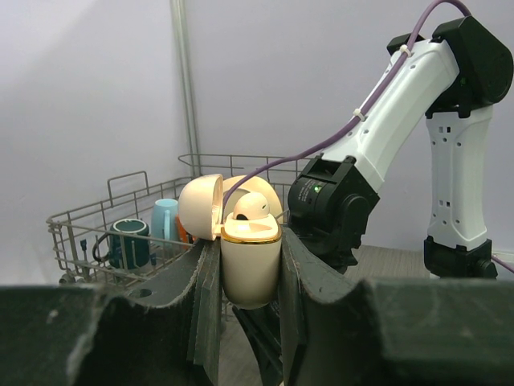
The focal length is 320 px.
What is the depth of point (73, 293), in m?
0.03
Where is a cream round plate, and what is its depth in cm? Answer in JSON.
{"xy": [255, 184], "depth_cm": 68.6}
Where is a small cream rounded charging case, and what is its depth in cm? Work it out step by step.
Pixel: (250, 241)
Edges: (200, 177), (274, 295)
Size in pixels = √((274 − 200)² + (295 − 177)²) = 139 px
True size ≈ 5.5 cm
Depth = focal length × true size / size in pixels = 320 × 5.5 / 139 = 12.7 cm
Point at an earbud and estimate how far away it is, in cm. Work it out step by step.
Pixel: (252, 207)
Edges: (234, 206), (268, 206)
Size in pixels = 268 − 234 = 34 px
True size ≈ 1.5 cm
Depth = focal length × true size / size in pixels = 320 × 1.5 / 34 = 14.1 cm
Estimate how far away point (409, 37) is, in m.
0.36
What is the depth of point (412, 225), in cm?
79.0
